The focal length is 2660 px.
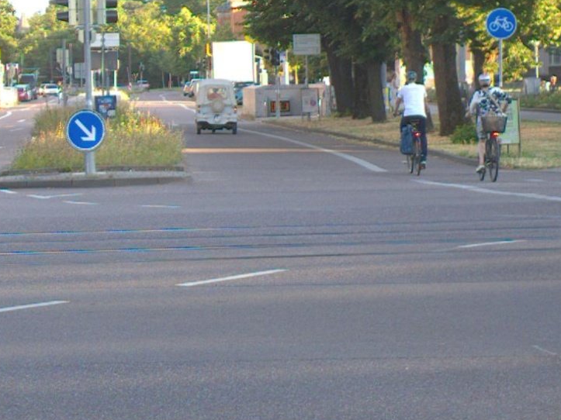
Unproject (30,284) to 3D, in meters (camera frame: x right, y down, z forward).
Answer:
(-1.91, 0.56, 20.32)

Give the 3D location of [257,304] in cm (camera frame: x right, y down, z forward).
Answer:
(-16, 65, 1841)

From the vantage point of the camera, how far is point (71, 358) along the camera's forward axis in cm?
1531

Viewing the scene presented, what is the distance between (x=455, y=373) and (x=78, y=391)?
217 centimetres

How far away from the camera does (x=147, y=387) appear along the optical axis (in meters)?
13.9

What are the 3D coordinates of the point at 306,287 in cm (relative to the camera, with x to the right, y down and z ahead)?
(19, 57, 1966)

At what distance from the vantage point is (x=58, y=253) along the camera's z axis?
24148mm

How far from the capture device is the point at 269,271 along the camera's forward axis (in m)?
21.0

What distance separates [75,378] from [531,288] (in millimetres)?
5887

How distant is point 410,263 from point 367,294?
274 centimetres

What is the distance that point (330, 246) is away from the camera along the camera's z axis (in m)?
23.9

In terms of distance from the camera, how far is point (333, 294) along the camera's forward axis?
19151mm

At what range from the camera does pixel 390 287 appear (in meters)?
19.7

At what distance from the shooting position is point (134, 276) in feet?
68.4

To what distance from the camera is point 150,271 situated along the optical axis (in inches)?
833

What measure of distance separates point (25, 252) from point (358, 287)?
5.41 meters
